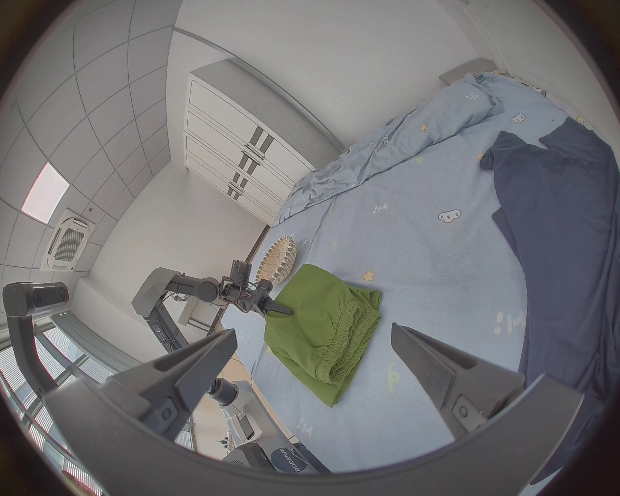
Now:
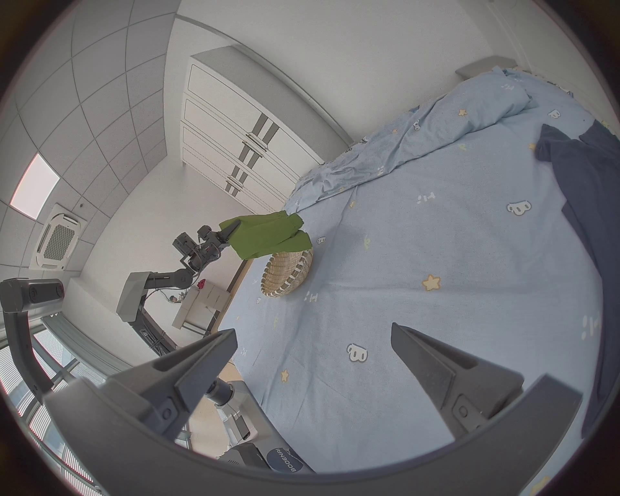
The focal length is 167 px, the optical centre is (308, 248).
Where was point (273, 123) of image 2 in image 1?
[268, 135]
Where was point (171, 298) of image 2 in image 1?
[176, 297]
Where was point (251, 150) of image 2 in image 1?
[250, 158]
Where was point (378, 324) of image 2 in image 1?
hidden
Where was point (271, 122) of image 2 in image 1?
[267, 134]
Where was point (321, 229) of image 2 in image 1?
[305, 233]
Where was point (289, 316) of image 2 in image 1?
hidden
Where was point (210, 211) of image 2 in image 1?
[213, 214]
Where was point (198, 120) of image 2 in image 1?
[200, 131]
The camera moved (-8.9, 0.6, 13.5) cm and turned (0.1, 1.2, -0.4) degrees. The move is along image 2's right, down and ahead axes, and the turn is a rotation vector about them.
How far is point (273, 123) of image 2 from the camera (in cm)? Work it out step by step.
Match in image 1: (268, 135)
Lens distortion: too large to triangulate
Estimated depth ≈ 113.1 cm
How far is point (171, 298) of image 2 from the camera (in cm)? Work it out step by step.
Match in image 1: (176, 297)
Lens distortion: too large to triangulate
Estimated depth ≈ 259.5 cm
